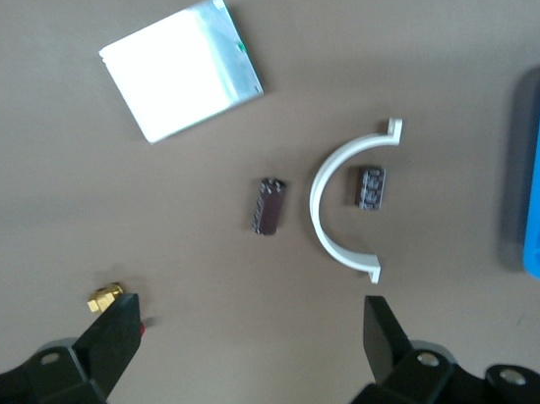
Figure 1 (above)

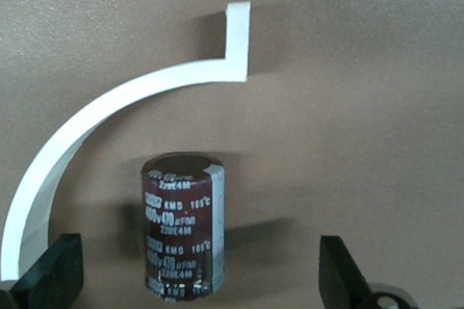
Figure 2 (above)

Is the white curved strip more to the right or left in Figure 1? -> right
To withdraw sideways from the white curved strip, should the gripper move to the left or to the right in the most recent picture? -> right
